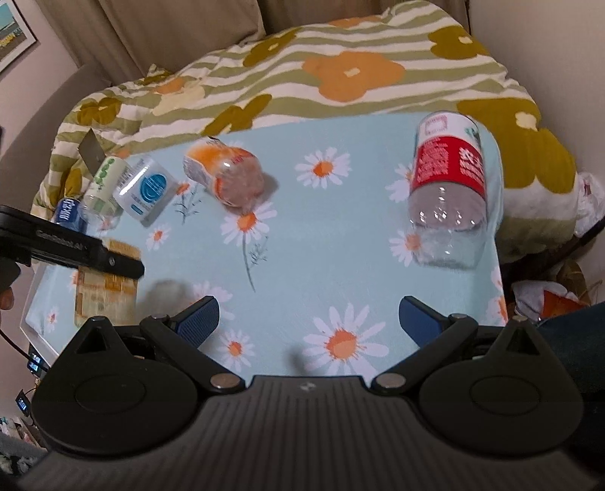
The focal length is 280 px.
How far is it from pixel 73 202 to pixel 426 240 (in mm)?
540

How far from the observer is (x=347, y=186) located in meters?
0.267

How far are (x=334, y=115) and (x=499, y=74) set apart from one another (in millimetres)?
448

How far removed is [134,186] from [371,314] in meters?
0.301

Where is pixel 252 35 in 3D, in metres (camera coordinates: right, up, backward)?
(-0.255, 0.930, -1.083)

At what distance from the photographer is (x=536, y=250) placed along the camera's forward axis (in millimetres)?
350

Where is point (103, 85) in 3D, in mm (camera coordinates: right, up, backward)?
(-1297, 940, -1271)

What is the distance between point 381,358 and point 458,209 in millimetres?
116

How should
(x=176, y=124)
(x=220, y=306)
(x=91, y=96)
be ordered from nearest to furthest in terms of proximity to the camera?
(x=220, y=306) → (x=176, y=124) → (x=91, y=96)

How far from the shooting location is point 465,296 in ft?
0.594

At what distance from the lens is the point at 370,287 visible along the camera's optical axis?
210 millimetres

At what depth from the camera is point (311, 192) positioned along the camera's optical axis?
0.275 meters

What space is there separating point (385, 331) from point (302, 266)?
88mm

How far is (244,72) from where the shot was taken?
91.7cm

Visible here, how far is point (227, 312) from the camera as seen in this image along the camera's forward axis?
233mm

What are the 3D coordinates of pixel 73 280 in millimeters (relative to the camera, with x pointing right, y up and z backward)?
(-373, -78, -332)

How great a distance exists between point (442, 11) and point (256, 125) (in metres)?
0.863

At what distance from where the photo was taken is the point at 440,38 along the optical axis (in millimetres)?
665

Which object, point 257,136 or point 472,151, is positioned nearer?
point 472,151

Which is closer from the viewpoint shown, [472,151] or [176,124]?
[472,151]

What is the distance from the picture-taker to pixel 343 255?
23.1 cm

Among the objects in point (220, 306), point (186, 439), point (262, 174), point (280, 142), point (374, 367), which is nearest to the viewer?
point (186, 439)

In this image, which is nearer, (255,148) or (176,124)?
(255,148)
